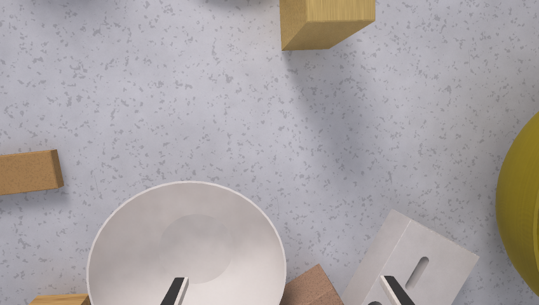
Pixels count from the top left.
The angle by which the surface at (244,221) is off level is 46°.
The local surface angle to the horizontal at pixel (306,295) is 90°.
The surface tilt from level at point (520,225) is 87°.
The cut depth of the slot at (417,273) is 1.0 cm.
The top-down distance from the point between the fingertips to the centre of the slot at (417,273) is 17.4 cm.
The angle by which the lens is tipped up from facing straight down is 10°.
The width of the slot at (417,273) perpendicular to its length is 1.0 cm.
